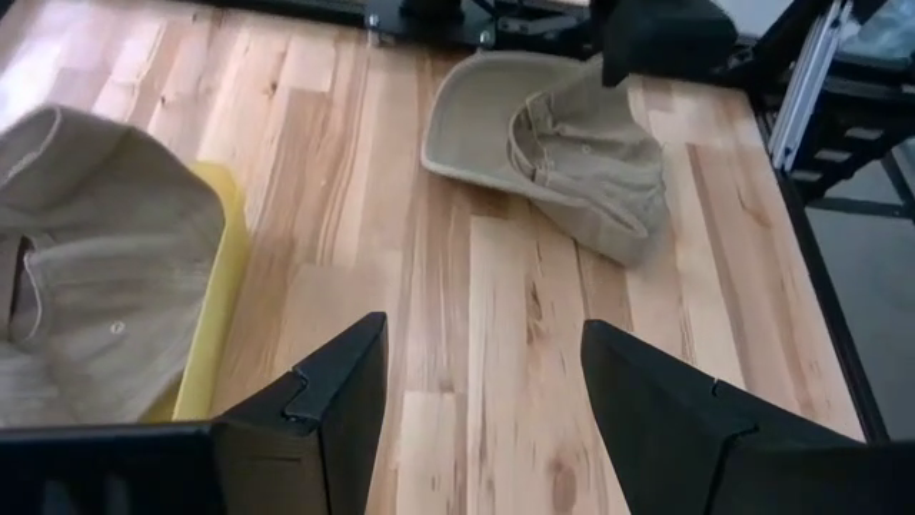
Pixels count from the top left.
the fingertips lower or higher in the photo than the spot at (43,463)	higher
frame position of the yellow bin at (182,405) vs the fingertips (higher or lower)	lower
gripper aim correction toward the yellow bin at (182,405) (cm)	left 16.4, down 10.5
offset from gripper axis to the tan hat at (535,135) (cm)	right 5.8, up 2.0
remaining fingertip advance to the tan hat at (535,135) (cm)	35.0
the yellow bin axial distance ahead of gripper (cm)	11.3
